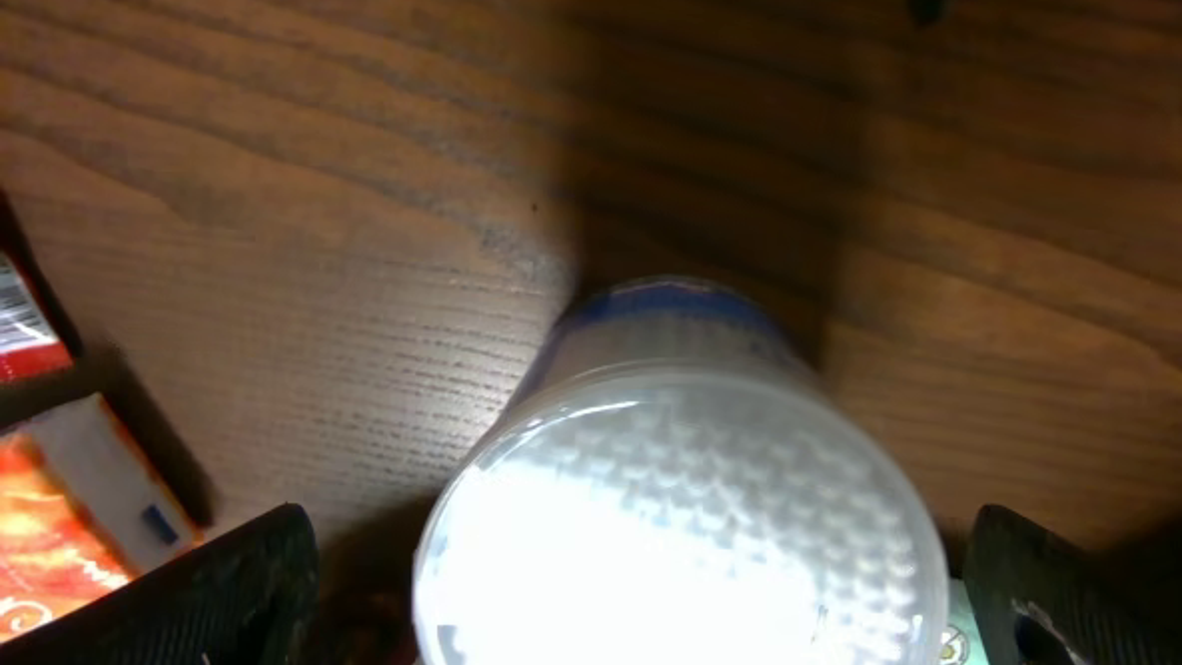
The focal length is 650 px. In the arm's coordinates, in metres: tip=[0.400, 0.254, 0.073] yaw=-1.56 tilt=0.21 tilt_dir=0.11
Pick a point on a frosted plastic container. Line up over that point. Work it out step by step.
Frosted plastic container: pixel (681, 544)
Going straight down, the gripper lands at: (631, 565)
Gap right in the image ≈ 0.008 m
Gap up in the image ≈ 0.004 m
Image right, in the arm's axes = (cos(yaw), sin(yaw)) = (cos(-1.56), sin(-1.56)) = (0.011, -1.000)
Image up, in the arm's axes = (-sin(yaw), cos(yaw)) = (1.000, 0.011)
Move = gap right * image right + gap up * image up = 0.008 * (0.011, -1.000) + 0.004 * (1.000, 0.011) = (0.004, -0.008) m
Goal = tip + move = (0.400, 0.254) + (0.004, -0.008) = (0.404, 0.246) m
Distance to move = sqrt(0.004^2 + (-0.008)^2) = 0.009 m
Lined up before the move (within 0.02 m)? 0.009 < 0.02, so yes
